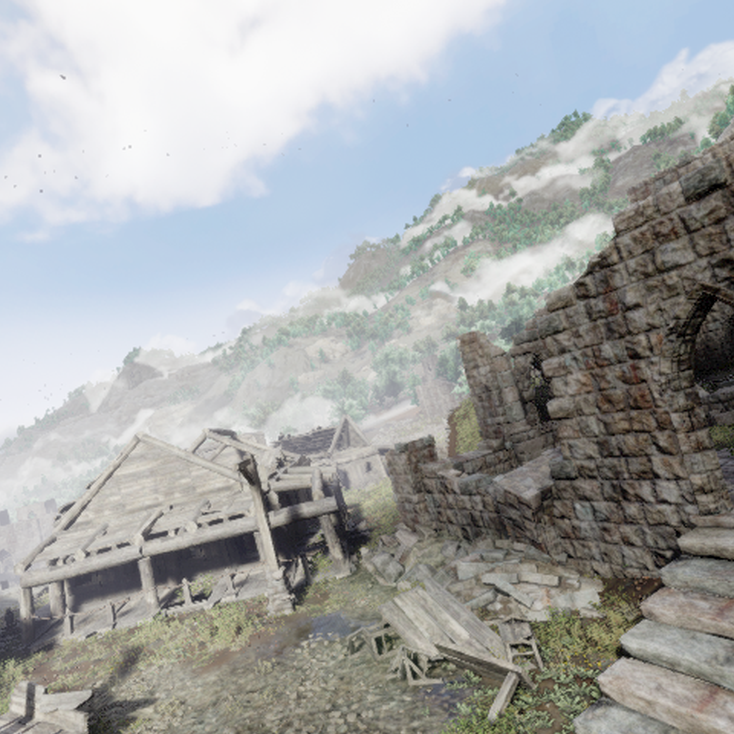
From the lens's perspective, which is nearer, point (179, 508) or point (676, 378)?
point (676, 378)

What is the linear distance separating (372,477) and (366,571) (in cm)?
2639

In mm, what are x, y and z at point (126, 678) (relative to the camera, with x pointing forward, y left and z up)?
(11896, 6342, -8215)

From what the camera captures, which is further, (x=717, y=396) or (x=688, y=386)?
(x=717, y=396)

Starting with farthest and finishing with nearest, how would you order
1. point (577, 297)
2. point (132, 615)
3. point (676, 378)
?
point (132, 615)
point (577, 297)
point (676, 378)

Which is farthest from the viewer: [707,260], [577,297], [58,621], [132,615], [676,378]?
[58,621]

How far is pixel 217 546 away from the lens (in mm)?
18587

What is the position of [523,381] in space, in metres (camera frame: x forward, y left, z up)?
(20.69, -6.30, -0.71)

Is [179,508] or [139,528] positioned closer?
[139,528]

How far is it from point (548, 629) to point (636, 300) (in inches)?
259

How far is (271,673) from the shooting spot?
34.8 feet

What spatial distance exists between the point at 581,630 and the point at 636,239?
760cm

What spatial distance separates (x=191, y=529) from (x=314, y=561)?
4.77 m

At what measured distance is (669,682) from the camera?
7000 millimetres

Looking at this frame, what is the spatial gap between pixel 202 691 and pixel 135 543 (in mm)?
7347

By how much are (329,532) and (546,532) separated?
7.51 m

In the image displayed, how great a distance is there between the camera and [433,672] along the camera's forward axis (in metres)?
9.40

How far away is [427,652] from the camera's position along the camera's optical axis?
377 inches

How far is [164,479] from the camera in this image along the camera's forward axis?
19.0m

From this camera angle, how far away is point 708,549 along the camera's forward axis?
875 cm

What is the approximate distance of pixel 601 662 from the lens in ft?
28.3

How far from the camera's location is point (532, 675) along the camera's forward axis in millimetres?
8694

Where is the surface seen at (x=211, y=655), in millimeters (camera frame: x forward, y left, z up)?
(12224, 4133, -7674)
